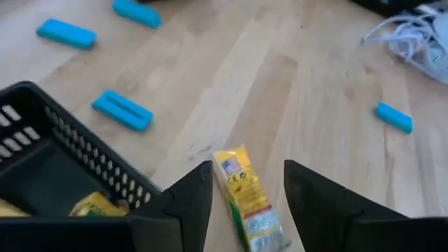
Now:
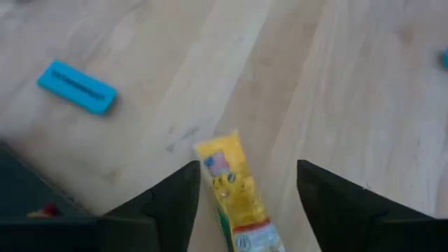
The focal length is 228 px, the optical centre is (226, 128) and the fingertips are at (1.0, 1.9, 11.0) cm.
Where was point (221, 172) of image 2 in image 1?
[234, 171]
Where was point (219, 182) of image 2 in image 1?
[233, 178]
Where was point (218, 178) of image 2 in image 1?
[232, 176]
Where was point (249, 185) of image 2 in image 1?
[256, 180]
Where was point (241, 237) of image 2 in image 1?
[251, 220]
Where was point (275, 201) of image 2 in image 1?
[274, 194]
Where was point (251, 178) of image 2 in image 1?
[257, 176]
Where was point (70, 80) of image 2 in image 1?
[119, 103]
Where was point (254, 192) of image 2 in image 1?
[259, 185]
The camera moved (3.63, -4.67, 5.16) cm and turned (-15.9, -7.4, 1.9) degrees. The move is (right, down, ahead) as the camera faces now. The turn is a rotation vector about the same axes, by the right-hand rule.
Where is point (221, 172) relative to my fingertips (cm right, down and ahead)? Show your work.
Same point in image 1: (234, 171)
Lens distortion: small
Without the rotation = (234, 171) rotated by (15.9, 7.4, -1.9) degrees = (264, 106)
Disparity in y = 106 - 172 = -66 px
Pixels from centre = 106 - 128 = -22 px
Depth = (focal length * move down - pixels from centre * move ahead) / disparity = (228 * (-4.67) - (-22) * 5.16) / (-66) = (-1064.76 - (-113.52)) / (-66) = -951.24 / (-66) = 14.4 cm
Right of the camera = (x - centre x) * depth / focal length = (221 - 226) * 14.4 / 228 = -0.3 cm
Down from the camera = (y - centre y) * depth / focal length = (172 - 128) * 14.4 / 228 = 2.8 cm
From the fingertips = (right, down, depth) - fingertips = (-0.3, 2.8, 14.4) - (1.0, 1.9, 11.0) = (-1.3, 0.9, 3.4) cm
Between the fingers? no
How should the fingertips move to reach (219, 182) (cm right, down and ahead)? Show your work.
Same point in image 1: (233, 178)
Lens distortion: small
Without the rotation = (233, 178) rotated by (15.9, 7.4, -1.9) degrees = (263, 113)
Disparity in y = 113 - 182 = -69 px
Pixels from centre = 113 - 128 = -15 px
Depth = (focal length * move down - pixels from centre * move ahead) / disparity = (228 * (-4.67) - (-15) * 5.16) / (-69) = (-1064.76 - (-77.4)) / (-69) = -987.36 / (-69) = 14.3 cm
Right of the camera = (x - centre x) * depth / focal length = (219 - 226) * 14.3 / 228 = -0.4 cm
Down from the camera = (y - centre y) * depth / focal length = (182 - 128) * 14.3 / 228 = 3.4 cm
From the fingertips = (right, down, depth) - fingertips = (-0.4, 3.4, 14.3) - (1.0, 1.9, 11.0) = (-1.4, 1.5, 3.3) cm
Between the fingers? no
